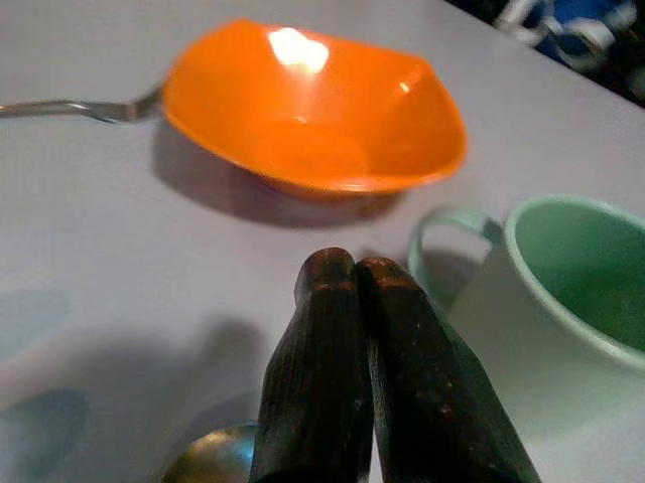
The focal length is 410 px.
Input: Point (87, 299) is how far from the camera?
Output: 19.6 centimetres
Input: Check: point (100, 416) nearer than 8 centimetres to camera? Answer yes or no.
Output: no
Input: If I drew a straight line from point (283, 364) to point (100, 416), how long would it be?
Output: 14.0 centimetres
